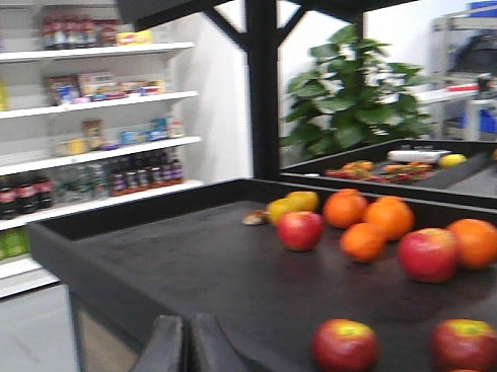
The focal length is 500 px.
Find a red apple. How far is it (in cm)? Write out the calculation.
Pixel: (426, 252)
Edge pixels: (428, 228), (428, 282)
Size in pixels = 282 − 228 = 54 px
Physical size ≈ 9.0 cm
Distance = focal length × physical size ÷ size in pixels = 500 × 9.0 ÷ 54 = 83.3 cm
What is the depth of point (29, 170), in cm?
302.9
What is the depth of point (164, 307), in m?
0.702
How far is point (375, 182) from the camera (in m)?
1.472
